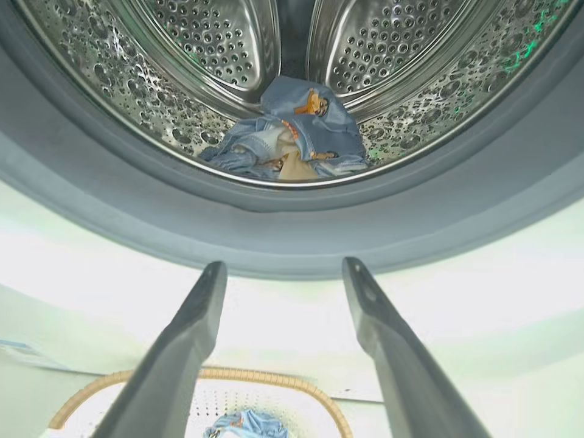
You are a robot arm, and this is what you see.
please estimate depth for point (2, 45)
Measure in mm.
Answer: 140
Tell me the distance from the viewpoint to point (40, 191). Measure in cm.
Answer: 14.0
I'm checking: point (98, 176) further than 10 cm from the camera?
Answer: yes
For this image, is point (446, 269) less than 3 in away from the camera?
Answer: no
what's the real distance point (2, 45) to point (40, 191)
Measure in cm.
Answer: 7.8
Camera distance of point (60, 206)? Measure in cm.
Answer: 14.7
